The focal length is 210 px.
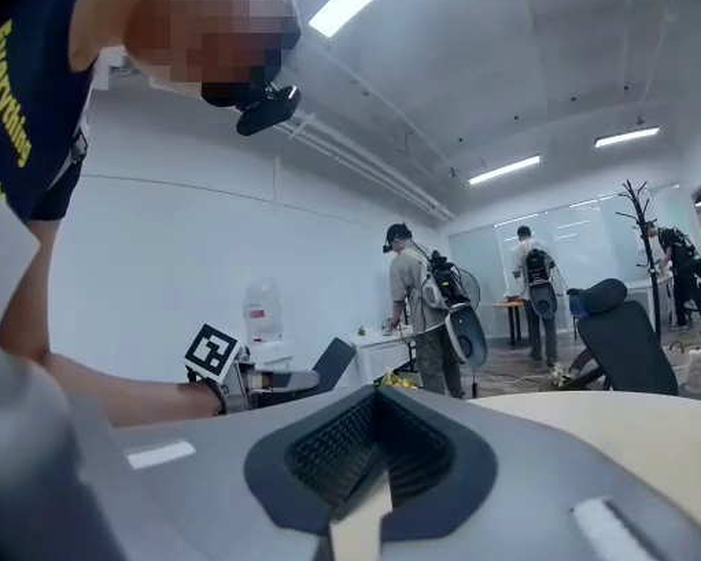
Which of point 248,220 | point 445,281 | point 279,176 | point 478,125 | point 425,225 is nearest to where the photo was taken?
point 445,281

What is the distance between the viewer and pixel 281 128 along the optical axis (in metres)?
1.726

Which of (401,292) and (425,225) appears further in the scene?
(425,225)

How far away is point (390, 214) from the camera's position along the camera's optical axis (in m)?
3.394

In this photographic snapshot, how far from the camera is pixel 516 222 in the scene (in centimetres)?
334.3

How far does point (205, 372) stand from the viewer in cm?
22.4

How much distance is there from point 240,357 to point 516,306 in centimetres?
417.3

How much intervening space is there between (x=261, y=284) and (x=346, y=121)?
267.4 cm

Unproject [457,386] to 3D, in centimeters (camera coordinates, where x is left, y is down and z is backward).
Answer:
(-87.9, 90.0, -147.8)

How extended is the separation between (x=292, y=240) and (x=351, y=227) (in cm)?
91.1

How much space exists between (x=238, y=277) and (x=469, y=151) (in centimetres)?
412.5

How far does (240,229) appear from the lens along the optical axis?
5.756ft

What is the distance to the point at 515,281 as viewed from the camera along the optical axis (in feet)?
11.123

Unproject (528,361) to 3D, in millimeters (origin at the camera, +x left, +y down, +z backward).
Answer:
(-2332, 1090, -2031)

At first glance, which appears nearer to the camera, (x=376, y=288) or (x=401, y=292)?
(x=401, y=292)

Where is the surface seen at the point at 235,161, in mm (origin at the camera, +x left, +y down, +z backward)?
(1146, -1146, -1776)

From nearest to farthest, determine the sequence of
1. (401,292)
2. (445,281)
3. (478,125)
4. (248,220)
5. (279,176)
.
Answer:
(445,281) < (401,292) < (248,220) < (279,176) < (478,125)

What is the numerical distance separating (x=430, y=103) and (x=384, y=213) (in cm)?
185.3

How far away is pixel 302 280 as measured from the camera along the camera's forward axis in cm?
209.7

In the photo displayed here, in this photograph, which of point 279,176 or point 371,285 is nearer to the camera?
point 279,176

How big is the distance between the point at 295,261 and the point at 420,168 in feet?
8.801

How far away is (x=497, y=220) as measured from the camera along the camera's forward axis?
11.926 ft

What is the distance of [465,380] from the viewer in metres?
2.055
